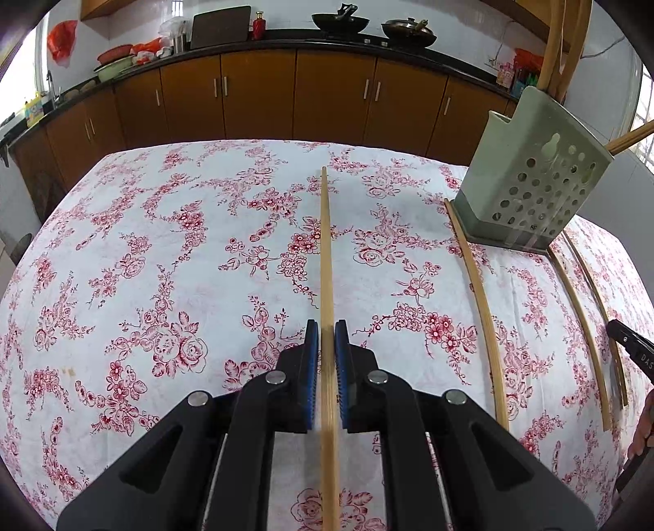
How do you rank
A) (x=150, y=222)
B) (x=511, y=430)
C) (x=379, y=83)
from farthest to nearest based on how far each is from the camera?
1. (x=379, y=83)
2. (x=150, y=222)
3. (x=511, y=430)

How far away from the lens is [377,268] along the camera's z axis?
0.166 meters

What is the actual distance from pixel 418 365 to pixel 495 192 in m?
0.144

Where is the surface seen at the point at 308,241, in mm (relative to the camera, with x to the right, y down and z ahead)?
(-12, -17, 175)

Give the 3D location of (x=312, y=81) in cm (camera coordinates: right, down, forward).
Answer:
(-7.0, -90.1, 99.4)

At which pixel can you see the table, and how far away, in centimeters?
(123, 244), 15.5 centimeters

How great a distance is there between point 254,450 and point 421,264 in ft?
0.523

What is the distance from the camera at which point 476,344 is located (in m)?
0.135

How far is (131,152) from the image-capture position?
0.856 feet

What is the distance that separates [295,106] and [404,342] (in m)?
1.308

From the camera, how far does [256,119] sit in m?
1.148

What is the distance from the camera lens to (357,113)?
3.713 feet

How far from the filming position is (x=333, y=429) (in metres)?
0.101

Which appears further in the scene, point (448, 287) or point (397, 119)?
point (397, 119)

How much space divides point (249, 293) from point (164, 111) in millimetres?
1537

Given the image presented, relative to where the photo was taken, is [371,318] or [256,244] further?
[256,244]

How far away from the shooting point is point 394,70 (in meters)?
0.926

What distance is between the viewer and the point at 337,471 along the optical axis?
8.7 centimetres
